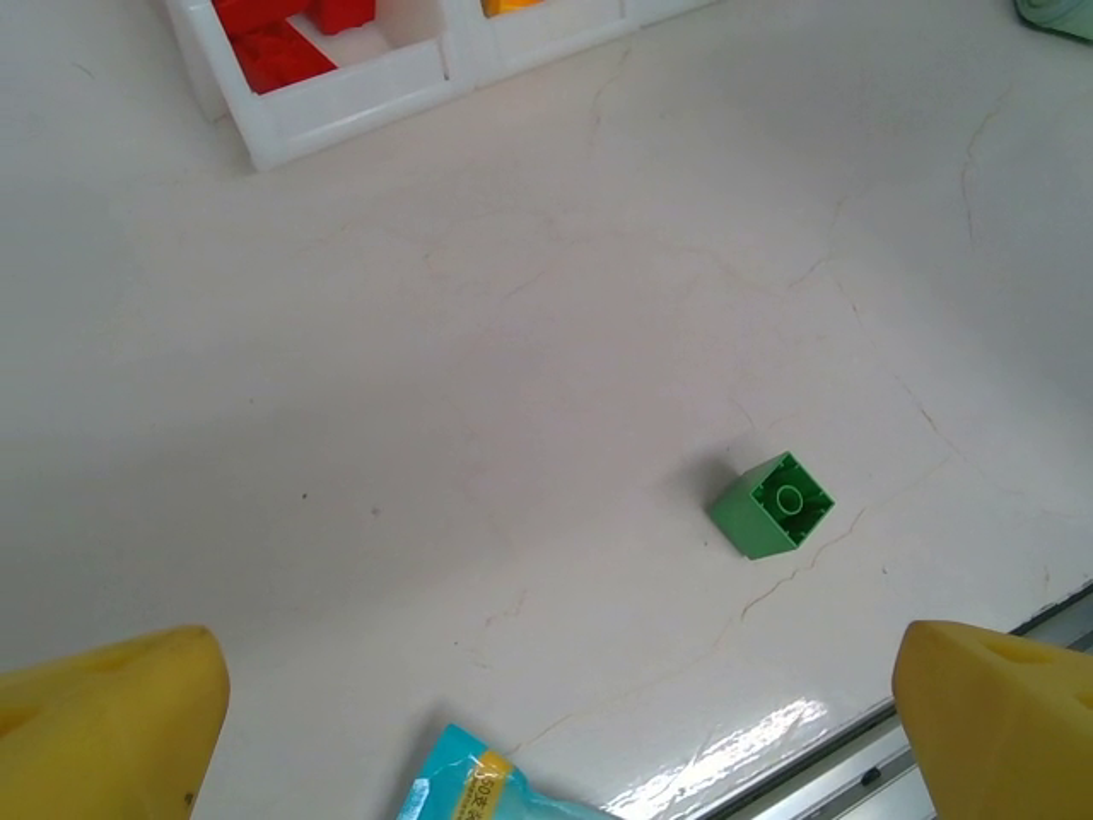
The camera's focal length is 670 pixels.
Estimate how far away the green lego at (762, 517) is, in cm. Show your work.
Actual size ≈ 4.6 cm
Edges: (734, 543), (809, 476)
Size in the image = sqrt((809 - 734)^2 + (543 - 476)^2) = 101 px
Distance from the camera = focal length * actual size / size in the image = 670 * 4.6 / 101 = 30.5 cm
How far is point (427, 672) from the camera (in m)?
0.269
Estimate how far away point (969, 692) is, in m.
0.078
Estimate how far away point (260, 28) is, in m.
0.319
